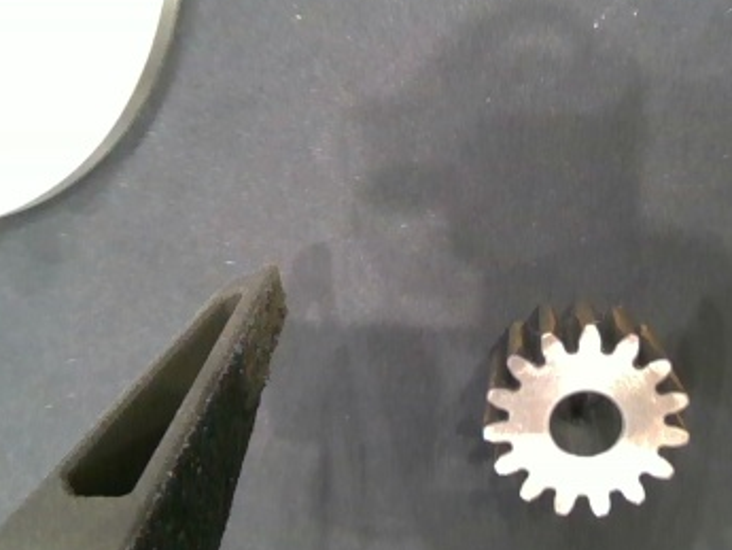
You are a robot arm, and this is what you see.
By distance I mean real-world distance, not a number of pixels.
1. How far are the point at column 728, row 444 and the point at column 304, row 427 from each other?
approx 0.104 m
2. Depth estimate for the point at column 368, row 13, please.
0.150 m, roughly.
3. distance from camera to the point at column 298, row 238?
Roughly 0.165 m from the viewpoint.
